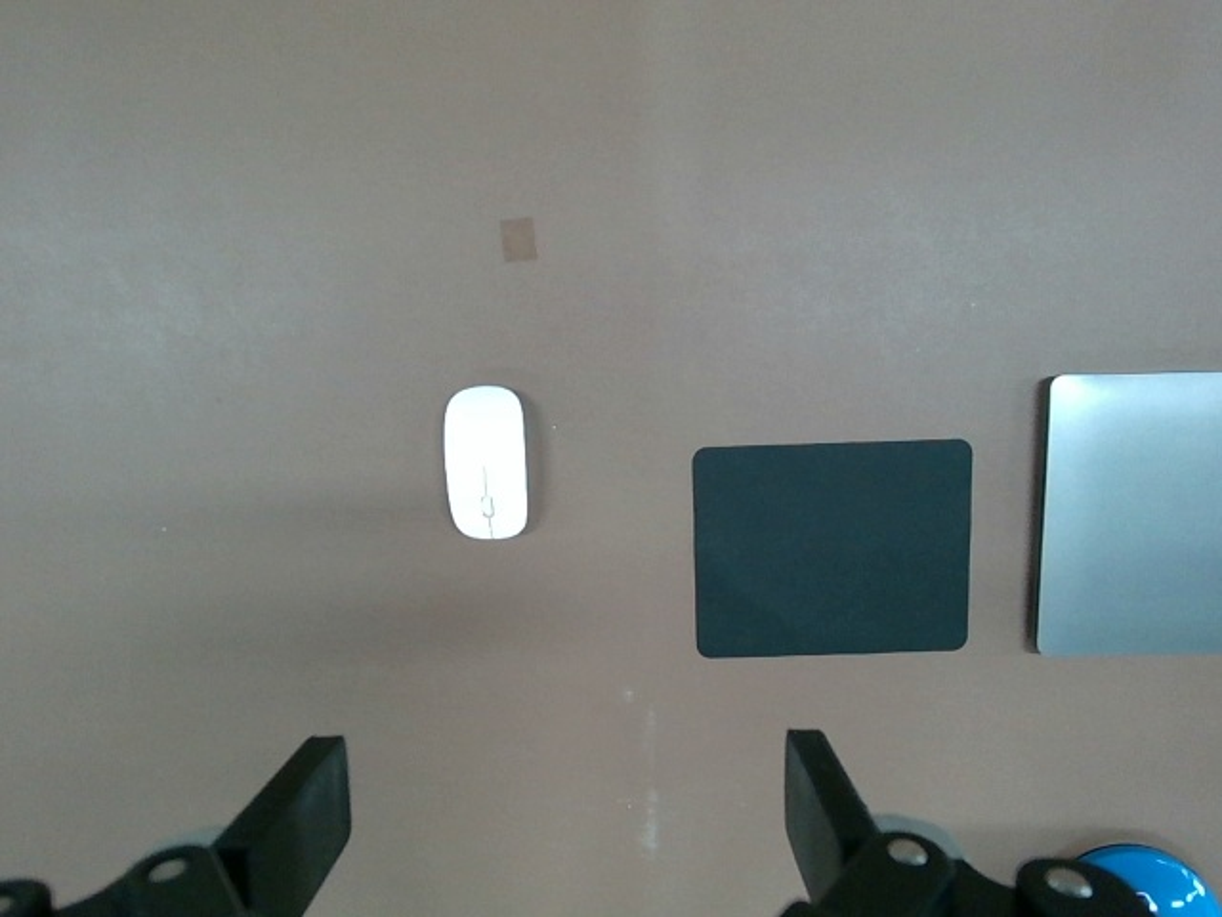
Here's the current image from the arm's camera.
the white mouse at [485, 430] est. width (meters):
0.061
